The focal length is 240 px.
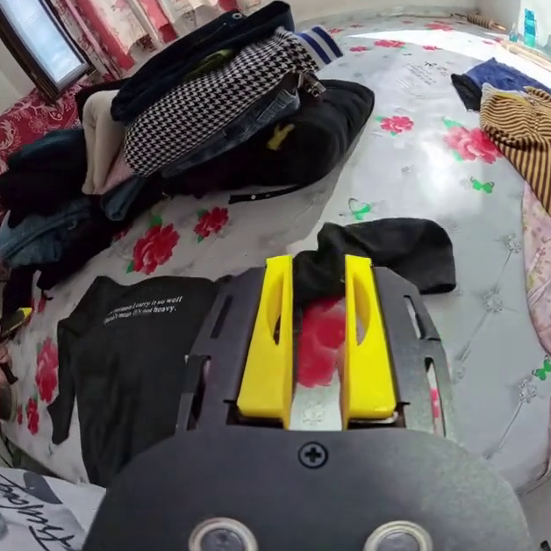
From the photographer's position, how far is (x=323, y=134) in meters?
0.37

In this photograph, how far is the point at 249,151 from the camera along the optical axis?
440 millimetres

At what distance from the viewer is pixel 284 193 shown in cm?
48.6

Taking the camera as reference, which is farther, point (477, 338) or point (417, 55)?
point (417, 55)

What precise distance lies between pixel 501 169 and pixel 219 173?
60.3cm

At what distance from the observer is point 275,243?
0.44m

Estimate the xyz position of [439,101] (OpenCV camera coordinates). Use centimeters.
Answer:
(44.1, -48.0, 47.3)

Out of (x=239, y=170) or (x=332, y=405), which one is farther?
(x=239, y=170)

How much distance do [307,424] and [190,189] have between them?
533mm

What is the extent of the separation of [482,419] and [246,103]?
1.880ft

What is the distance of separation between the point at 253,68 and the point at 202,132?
5.23 inches

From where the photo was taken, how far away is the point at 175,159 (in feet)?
1.36

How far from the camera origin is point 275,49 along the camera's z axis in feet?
0.87

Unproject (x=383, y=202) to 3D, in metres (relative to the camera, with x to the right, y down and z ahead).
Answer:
(0.193, -0.131, 0.400)

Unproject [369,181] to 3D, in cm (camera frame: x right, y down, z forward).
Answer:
(18.1, -18.2, 43.0)

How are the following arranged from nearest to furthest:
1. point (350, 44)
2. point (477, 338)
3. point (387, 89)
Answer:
point (477, 338)
point (387, 89)
point (350, 44)

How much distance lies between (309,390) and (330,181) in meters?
0.38

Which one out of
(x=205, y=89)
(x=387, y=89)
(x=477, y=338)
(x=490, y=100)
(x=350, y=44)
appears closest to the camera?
(x=477, y=338)

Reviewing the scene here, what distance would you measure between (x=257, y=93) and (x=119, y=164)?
0.43 m

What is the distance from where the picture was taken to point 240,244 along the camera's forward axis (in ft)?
1.53

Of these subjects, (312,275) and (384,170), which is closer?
(312,275)

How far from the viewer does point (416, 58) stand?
24.04 inches

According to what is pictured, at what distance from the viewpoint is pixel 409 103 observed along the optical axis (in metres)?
0.50
